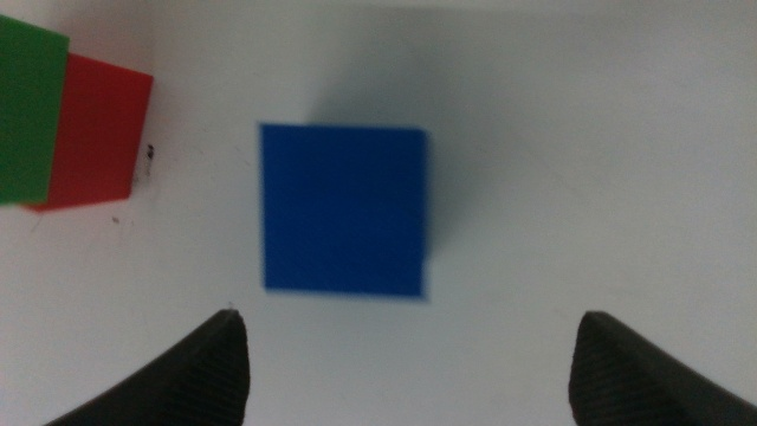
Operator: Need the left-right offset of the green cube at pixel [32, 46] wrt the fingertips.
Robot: Left 0.100 meters.
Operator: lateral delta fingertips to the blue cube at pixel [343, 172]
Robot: Left 0.016 meters.
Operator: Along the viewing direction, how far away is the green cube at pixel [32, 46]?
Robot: 0.145 meters.
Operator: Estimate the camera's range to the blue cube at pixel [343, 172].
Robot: 0.161 meters.
